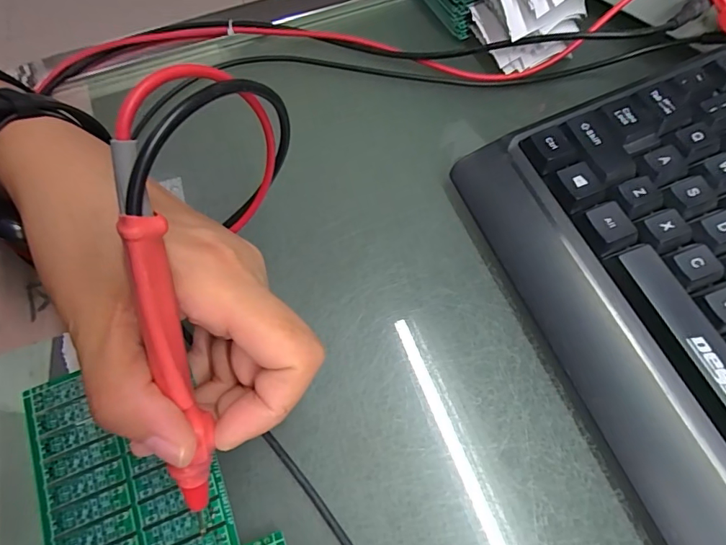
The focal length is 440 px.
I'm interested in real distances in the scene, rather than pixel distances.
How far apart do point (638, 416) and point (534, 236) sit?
3.34 inches

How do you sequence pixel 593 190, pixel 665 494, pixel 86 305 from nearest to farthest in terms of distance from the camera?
pixel 86 305, pixel 665 494, pixel 593 190

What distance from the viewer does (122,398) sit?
0.420 feet

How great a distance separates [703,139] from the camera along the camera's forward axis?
21.0 centimetres

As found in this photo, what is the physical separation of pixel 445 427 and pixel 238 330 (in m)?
0.104

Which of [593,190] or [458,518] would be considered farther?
[593,190]

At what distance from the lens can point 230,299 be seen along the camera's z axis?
13.5cm

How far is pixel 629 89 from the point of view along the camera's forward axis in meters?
0.228

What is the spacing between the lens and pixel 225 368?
17.2 centimetres

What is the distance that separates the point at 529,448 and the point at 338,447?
8.0cm

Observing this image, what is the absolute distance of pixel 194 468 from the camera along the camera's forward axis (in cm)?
14.7

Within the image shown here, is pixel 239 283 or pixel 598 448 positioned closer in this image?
pixel 239 283

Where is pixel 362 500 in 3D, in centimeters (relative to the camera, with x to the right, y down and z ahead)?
(0.0, 9.3, 18.1)

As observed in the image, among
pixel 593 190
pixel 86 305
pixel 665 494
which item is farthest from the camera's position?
pixel 593 190

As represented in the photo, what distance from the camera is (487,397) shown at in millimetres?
197

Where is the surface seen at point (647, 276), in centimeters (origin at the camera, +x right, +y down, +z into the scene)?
(11.9, 0.2, 18.9)

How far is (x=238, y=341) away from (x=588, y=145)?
186mm

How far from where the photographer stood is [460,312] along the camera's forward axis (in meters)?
0.216

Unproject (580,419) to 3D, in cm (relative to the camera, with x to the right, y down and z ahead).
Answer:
(9.3, 6.3, 19.4)

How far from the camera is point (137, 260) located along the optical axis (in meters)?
0.115

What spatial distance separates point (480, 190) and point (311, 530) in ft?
0.577

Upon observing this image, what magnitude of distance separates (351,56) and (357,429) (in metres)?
0.234

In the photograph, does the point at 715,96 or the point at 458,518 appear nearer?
the point at 458,518
